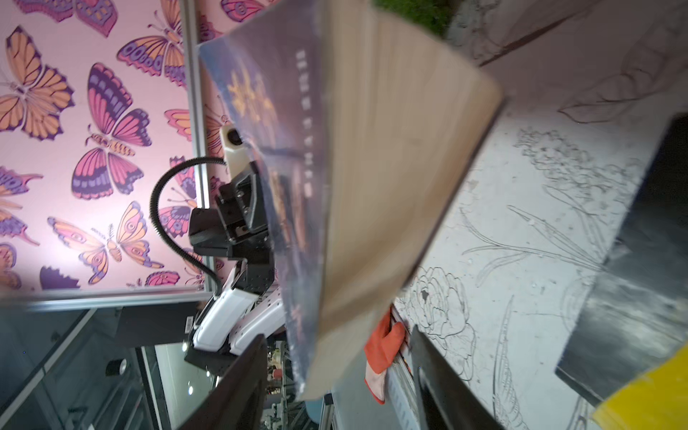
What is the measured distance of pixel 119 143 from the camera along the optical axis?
608 millimetres

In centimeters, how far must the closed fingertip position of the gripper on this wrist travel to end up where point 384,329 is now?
34.9

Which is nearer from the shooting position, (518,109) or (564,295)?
(564,295)

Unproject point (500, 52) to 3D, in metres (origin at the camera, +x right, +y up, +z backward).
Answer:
(0.152, 0.136, -0.225)

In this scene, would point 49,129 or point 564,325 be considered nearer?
point 564,325

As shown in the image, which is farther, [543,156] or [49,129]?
[49,129]

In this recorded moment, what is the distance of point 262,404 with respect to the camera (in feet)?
0.283

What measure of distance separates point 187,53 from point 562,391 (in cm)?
77.2

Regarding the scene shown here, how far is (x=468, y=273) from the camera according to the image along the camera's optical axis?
10.15 inches

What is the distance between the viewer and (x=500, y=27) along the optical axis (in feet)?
0.740

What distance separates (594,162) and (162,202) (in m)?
0.838

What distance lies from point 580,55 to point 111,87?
81.6 centimetres

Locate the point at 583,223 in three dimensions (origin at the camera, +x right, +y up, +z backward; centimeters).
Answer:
(16.6, -0.9, -16.3)

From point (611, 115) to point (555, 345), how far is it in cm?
15.2

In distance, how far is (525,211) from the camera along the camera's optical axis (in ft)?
0.654

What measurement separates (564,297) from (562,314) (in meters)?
0.012

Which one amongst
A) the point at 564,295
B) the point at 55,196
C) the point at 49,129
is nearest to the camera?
the point at 564,295

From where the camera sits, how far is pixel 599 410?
0.400ft

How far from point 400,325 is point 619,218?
0.293 metres

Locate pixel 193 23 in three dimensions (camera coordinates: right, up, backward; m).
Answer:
(-0.318, 0.383, -0.534)

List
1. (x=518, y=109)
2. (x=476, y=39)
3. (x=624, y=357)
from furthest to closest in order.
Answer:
(x=476, y=39) → (x=518, y=109) → (x=624, y=357)

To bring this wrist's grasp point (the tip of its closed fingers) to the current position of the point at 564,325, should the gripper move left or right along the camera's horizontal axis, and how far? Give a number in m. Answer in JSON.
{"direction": "right", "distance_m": 0.164}

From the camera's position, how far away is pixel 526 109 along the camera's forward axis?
201 millimetres

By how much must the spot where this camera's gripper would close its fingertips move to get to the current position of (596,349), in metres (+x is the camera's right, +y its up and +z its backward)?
(0.145, -0.022, -0.040)

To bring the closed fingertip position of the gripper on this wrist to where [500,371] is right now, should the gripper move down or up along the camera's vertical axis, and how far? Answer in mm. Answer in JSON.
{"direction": "down", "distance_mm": 88}

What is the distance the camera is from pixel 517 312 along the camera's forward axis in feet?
0.673

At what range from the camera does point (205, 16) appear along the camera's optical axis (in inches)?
21.74
